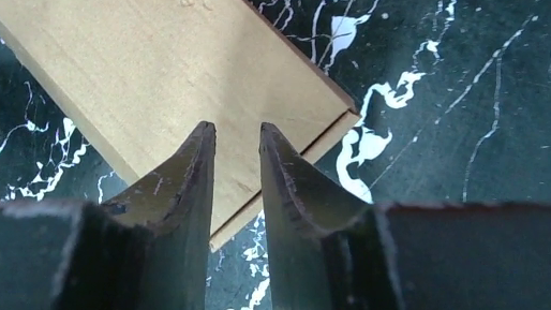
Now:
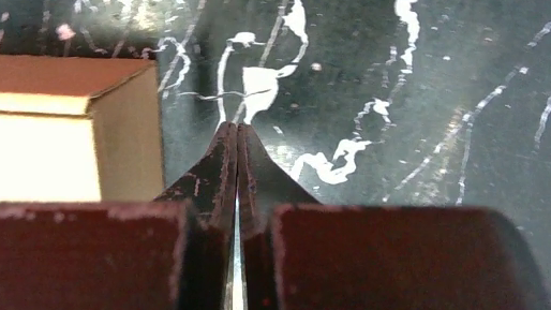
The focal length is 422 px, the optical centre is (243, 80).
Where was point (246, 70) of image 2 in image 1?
[333, 18]
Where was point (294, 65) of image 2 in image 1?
[368, 15]
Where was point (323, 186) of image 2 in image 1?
[388, 110]
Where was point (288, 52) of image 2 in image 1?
[365, 5]
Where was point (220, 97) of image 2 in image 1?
[313, 38]
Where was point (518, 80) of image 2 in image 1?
[531, 26]
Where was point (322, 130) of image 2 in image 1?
[388, 64]
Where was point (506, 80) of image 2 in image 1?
[523, 26]
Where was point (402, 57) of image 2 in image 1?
[446, 9]
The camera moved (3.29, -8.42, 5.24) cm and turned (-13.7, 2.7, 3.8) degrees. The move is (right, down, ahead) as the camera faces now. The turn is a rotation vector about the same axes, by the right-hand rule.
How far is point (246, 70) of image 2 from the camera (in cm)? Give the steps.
Match in image 1: (333, 18)
Lens distortion: small
Without the rotation = (333, 18) rotated by (13.7, -2.7, -3.8) degrees = (310, -96)
Disparity in y = -96 - 70 = -166 px
Pixels from centre = -96 - 80 = -176 px
Depth = (focal length × move down - pixels from centre × move ahead) / disparity = (422 × (-8.42) - (-176) × 5.24) / (-166) = (-3553.24 - (-922.24)) / (-166) = -2631 / (-166) = 15.8 cm
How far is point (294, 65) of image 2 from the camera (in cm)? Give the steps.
Match in image 1: (368, 15)
Lens distortion: small
Without the rotation = (368, 15) rotated by (13.7, -2.7, -3.8) degrees = (346, -101)
Disparity in y = -101 - 65 = -166 px
Pixels from centre = -101 - 80 = -181 px
Depth = (focal length × move down - pixels from centre × move ahead) / disparity = (422 × (-8.42) - (-181) × 5.24) / (-166) = (-3553.24 - (-948.44)) / (-166) = -2604.8 / (-166) = 15.7 cm
